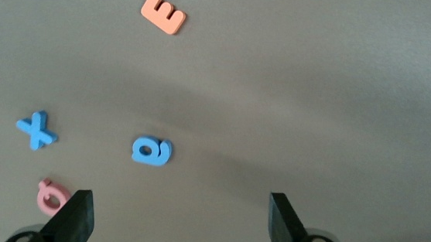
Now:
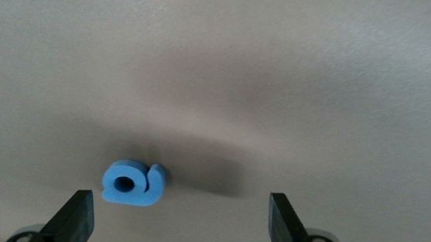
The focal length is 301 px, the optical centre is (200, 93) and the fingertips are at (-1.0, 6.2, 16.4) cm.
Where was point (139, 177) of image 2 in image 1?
[155, 146]
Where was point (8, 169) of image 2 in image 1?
[77, 136]
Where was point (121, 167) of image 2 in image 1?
[143, 139]
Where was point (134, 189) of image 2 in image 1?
[151, 154]
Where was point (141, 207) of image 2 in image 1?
[156, 166]
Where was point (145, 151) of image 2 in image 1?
[159, 130]
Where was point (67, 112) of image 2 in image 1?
[113, 103]
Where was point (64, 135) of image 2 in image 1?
[110, 117]
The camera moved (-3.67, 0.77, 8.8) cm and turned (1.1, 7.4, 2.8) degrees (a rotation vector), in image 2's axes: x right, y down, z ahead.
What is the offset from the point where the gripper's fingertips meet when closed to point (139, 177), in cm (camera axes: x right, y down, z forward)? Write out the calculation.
Match in image 1: (155, 146)
Lens distortion: small
With the camera's turn undone = (155, 146) rotated by (-1.1, -7.4, -2.8) degrees = (117, 157)
Parallax in x = 117 - 139 = -22 px
Pixels from centre = 117 - 200 = -83 px
Depth = (focal length * move right - pixels from centre * move ahead) / parallax = (301 * (-3.67) - (-83) * 8.8) / (-22) = (-1104.67 - (-730.4)) / (-22) = -374.27 / (-22) = 17.0 cm
Right of the camera = (x - centre x) * depth / focal length = (139 - 200) * 17.0 / 301 = -3.4 cm
Down from the camera = (y - centre y) * depth / focal length = (177 - 93) * 17.0 / 301 = 4.7 cm
Offset = (right, down, depth) - fingertips = (-3.4, 4.7, 17.0) - (-1.0, 6.2, 16.4) = (-2.4, -1.5, 0.6) cm
Between the fingers? maybe
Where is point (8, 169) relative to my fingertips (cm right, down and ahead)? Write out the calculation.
Match in image 1: (77, 136)
Lens distortion: small
With the camera's turn undone = (77, 136) rotated by (-1.1, -7.4, -2.8) degrees = (31, 152)
Parallax in x = 31 - 8 = 23 px
Pixels from centre = 31 - 200 = -169 px
Depth = (focal length * move right - pixels from centre * move ahead) / parallax = (301 * (-3.67) - (-169) * 8.8) / 23 = (-1104.67 - (-1487.2)) / 23 = 382.53 / 23 = 16.6 cm
Right of the camera ≈ -10.7 cm
Down from the camera ≈ 4.2 cm
Offset = (right, down, depth) - fingertips = (-10.7, 4.2, 16.6) - (-1.0, 6.2, 16.4) = (-9.7, -2.0, 0.2) cm
Between the fingers? no
